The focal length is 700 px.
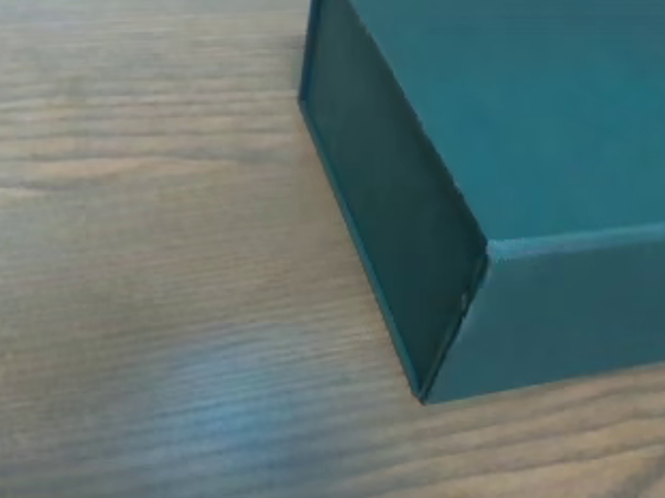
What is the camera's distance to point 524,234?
20.1 cm

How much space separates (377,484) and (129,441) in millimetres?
84

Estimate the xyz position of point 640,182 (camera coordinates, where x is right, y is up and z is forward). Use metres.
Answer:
(0.096, 0.020, 0.224)

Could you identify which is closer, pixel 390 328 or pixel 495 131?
pixel 495 131

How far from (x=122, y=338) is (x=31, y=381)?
35 mm

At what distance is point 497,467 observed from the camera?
239 millimetres

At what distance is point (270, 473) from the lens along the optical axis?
0.224 metres

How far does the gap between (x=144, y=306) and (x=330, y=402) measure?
8.0 centimetres

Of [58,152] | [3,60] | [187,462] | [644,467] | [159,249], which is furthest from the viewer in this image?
[3,60]

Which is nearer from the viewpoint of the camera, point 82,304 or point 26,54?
point 82,304

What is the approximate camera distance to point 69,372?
0.779 ft

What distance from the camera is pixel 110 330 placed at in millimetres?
252

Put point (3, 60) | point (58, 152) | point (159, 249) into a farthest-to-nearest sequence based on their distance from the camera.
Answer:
point (3, 60) → point (58, 152) → point (159, 249)

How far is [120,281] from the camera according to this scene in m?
0.268

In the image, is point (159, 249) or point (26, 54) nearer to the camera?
point (159, 249)

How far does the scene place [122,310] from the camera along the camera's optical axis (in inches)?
10.19

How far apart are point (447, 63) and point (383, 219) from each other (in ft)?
0.198

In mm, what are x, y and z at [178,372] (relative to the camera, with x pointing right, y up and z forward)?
(-56, -45, 244)

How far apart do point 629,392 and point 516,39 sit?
0.142 metres

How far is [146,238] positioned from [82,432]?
9.1cm

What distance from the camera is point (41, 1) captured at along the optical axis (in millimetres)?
399

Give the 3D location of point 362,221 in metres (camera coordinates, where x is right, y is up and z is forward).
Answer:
(0.012, 0.011, 0.293)

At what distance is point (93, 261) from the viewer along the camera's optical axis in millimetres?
273
